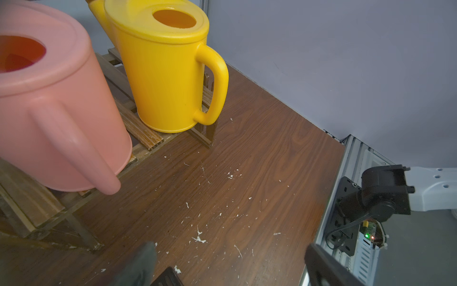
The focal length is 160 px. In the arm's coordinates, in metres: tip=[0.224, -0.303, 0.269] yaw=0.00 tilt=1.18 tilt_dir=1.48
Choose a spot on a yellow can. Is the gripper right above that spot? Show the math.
Yellow can: pixel (157, 32)
Going straight down, the gripper lands at: (199, 280)
Offset right in the image ≈ -0.075 m
Offset up in the image ≈ 0.150 m
Image right, in the arm's axes = (cos(yaw), sin(yaw)) = (cos(0.00), sin(0.00)) = (1.000, 0.000)
Image up, in the arm's axes = (-sin(yaw), cos(yaw)) = (0.000, 1.000)
Move = offset right × image right + offset up × image up = -0.075 × (1.000, 0.000) + 0.150 × (0.000, 1.000) = (-0.075, 0.150) m
New position = tip + move = (0.224, -0.303) + (-0.075, 0.150) = (0.149, -0.153) m
Length of the move = √((-0.075)² + 0.150²) = 0.168 m
Lined up (within 0.02 m)? 0.168 ≥ 0.02, so no
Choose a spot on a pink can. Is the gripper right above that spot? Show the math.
Pink can: pixel (65, 140)
Going straight down, the gripper lands at: (199, 280)
Offset right in the image ≈ -0.108 m
Offset up in the image ≈ 0.049 m
Image right, in the arm's axes = (cos(yaw), sin(yaw)) = (cos(0.00), sin(0.00)) = (1.000, 0.000)
Image up, in the arm's axes = (-sin(yaw), cos(yaw)) = (0.000, 1.000)
Move = offset right × image right + offset up × image up = -0.108 × (1.000, 0.000) + 0.049 × (0.000, 1.000) = (-0.108, 0.049) m
New position = tip + move = (0.224, -0.303) + (-0.108, 0.049) = (0.116, -0.254) m
Length of the move = √((-0.108)² + 0.049²) = 0.119 m
Lined up (within 0.02 m)? 0.119 ≥ 0.02, so no
